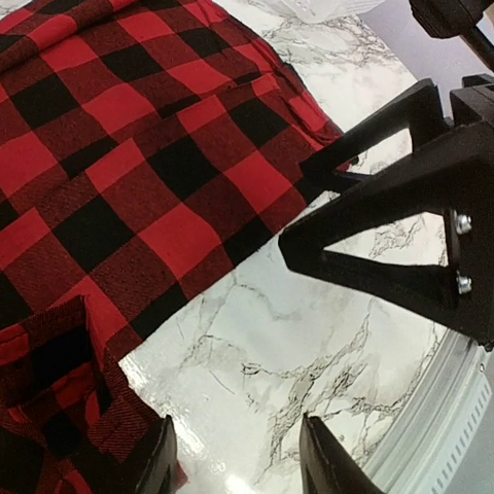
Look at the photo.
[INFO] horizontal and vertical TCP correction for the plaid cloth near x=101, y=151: 9 centimeters left; 6 centimeters up.
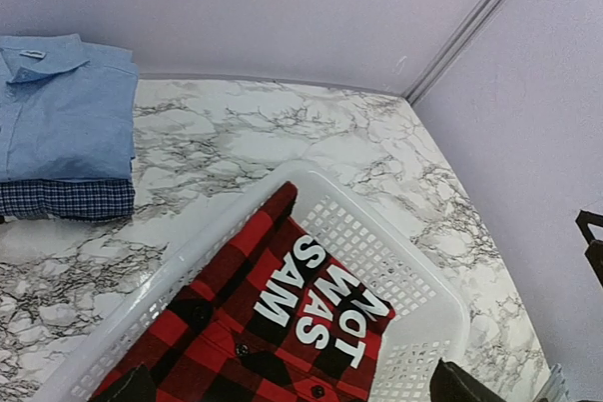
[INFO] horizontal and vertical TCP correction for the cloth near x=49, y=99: 25 centimeters left; 8 centimeters up.
